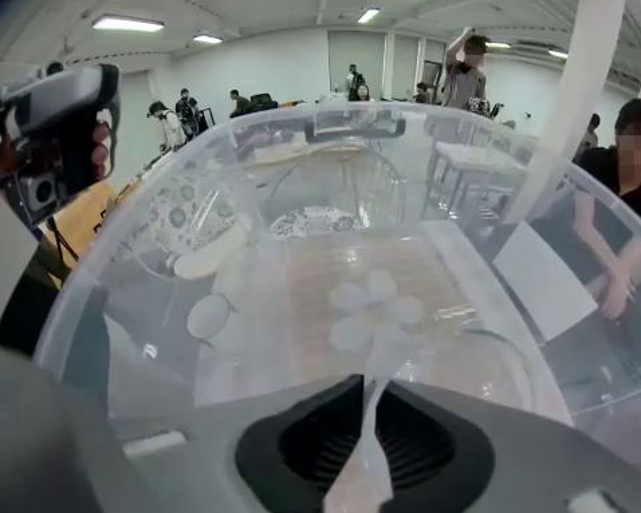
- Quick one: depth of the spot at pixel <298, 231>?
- 51.6 cm
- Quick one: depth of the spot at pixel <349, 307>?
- 37.0 cm
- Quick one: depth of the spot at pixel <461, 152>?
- 29.6 cm
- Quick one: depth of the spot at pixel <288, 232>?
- 51.8 cm
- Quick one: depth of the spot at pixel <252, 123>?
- 29.8 cm
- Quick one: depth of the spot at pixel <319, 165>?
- 37.0 cm
